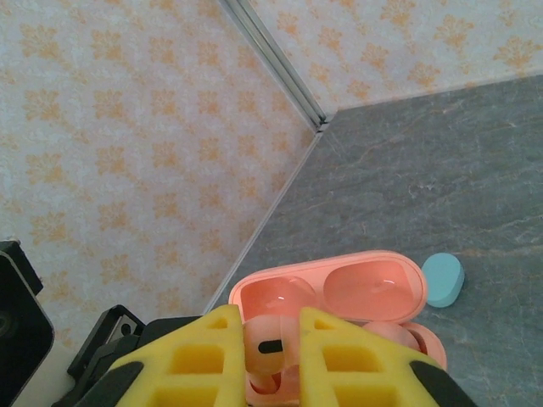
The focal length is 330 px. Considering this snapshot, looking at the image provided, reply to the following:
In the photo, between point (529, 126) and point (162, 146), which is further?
point (162, 146)

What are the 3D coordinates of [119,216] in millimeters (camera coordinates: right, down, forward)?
(-272, 28, 578)

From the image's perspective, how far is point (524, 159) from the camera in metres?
0.411

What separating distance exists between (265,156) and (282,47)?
24.4 centimetres

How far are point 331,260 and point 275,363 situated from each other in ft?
0.108

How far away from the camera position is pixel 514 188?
1.298ft

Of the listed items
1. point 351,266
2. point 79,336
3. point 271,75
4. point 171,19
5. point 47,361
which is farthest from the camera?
point 271,75

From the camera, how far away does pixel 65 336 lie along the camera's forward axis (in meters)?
0.537

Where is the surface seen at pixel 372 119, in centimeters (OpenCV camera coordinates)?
(19.8, -16.5, 66.9)

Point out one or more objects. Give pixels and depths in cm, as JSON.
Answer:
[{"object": "salmon earbud", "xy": [271, 346], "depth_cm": 8.2}]

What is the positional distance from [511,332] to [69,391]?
35.7 cm

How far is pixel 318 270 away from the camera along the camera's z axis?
0.100 metres

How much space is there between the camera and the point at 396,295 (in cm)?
9.5

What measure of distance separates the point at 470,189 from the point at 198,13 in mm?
575

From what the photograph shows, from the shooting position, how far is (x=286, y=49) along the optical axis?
0.730 m

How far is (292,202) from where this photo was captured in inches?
25.94

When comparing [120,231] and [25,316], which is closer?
[25,316]

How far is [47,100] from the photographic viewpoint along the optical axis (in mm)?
500
